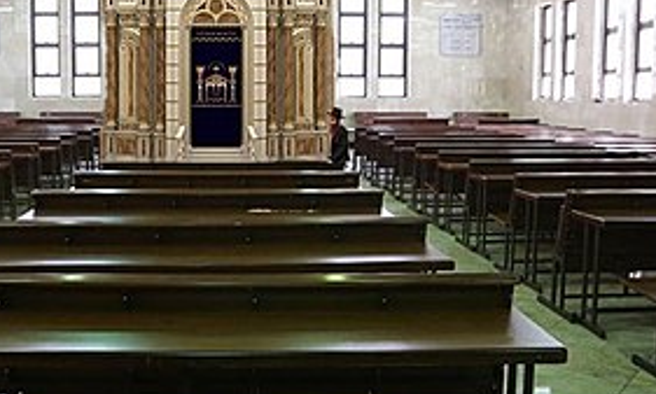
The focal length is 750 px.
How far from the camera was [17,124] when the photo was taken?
1144 centimetres

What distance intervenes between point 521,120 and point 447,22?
257 centimetres

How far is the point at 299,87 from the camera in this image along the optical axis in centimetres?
1022

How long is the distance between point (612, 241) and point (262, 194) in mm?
1890

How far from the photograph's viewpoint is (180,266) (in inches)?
109

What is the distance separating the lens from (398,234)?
3.40 m

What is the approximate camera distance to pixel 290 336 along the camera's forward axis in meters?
2.13

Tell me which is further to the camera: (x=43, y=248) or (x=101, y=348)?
(x=43, y=248)

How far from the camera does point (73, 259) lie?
2.93 meters

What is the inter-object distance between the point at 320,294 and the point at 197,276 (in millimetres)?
464

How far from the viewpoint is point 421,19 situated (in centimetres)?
1523

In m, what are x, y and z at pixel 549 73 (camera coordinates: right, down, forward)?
(3.89, -2.21, 13.57)

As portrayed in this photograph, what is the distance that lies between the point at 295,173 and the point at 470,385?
3460mm

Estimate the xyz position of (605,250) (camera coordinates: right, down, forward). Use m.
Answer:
(1.47, 0.28, 4.20)

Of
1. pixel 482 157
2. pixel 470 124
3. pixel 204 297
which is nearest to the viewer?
pixel 204 297

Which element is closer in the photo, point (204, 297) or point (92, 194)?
point (204, 297)

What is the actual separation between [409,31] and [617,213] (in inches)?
453

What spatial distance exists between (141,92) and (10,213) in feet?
11.1

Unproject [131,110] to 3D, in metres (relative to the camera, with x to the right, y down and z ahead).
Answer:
(-2.66, -1.17, 9.95)

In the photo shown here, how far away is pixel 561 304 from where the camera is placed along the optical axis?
4.66 meters

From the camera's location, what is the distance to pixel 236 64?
10.3 meters

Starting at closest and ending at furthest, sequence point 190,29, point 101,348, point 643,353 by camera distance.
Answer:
point 101,348
point 643,353
point 190,29

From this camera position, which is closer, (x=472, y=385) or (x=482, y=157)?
(x=472, y=385)
